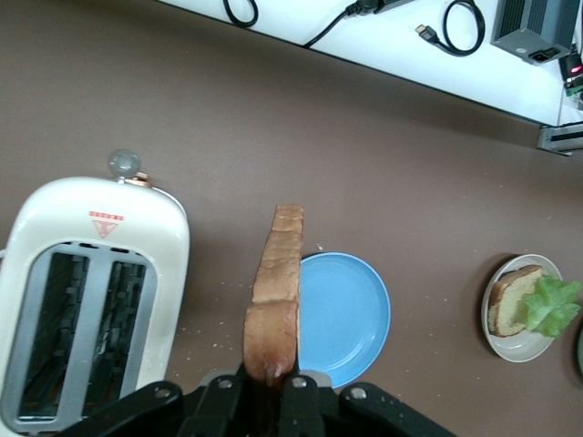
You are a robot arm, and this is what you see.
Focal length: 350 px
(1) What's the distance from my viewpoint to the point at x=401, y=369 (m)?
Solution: About 0.575 metres
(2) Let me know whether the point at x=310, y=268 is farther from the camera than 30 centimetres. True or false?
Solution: True
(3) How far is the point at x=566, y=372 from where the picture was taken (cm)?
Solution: About 71.1 centimetres
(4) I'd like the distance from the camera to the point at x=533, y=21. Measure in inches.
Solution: About 21.7 inches
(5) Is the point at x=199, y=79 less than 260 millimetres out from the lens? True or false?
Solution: False
